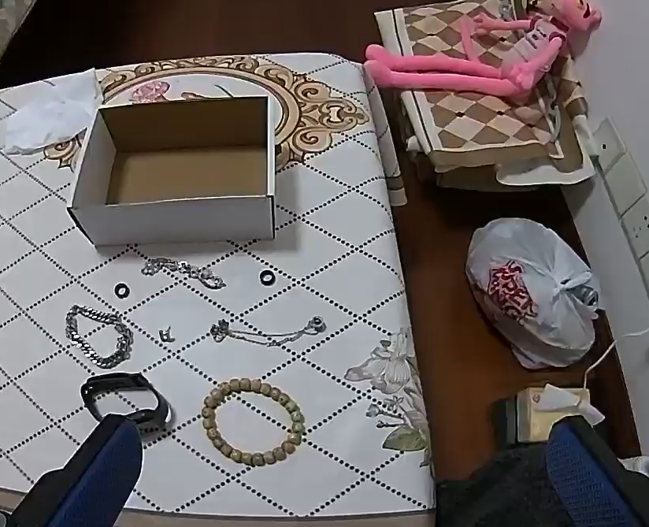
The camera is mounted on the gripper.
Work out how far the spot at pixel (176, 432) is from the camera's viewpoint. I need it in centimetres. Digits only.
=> 36.1
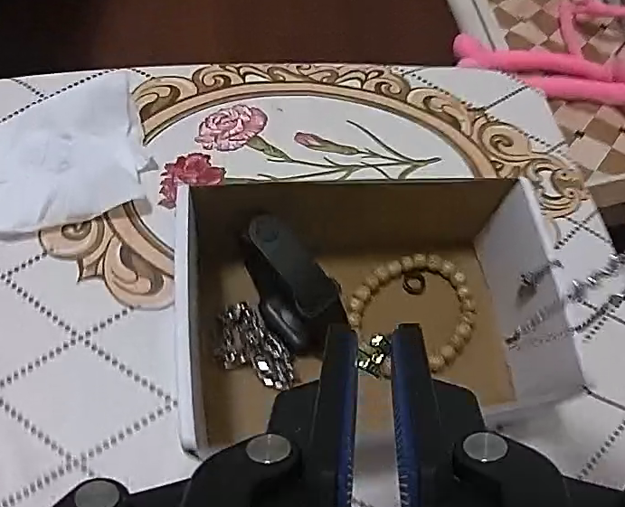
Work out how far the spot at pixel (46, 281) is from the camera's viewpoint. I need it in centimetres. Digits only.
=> 29.0
